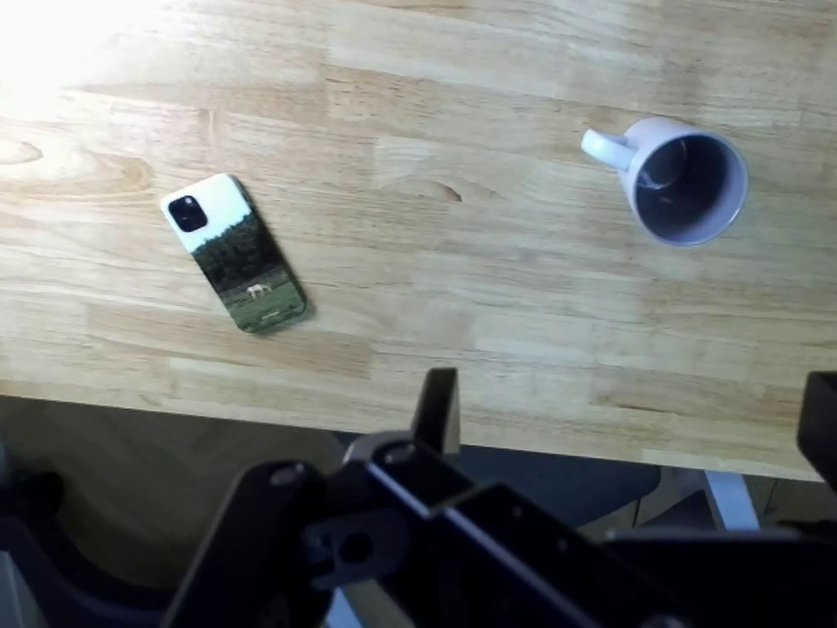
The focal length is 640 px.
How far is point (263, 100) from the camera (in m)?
0.553
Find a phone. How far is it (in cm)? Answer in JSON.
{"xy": [236, 254], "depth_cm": 60.4}
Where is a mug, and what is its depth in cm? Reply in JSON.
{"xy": [641, 139], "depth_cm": 49.6}
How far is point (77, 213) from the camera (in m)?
0.593
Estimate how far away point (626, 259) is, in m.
0.624
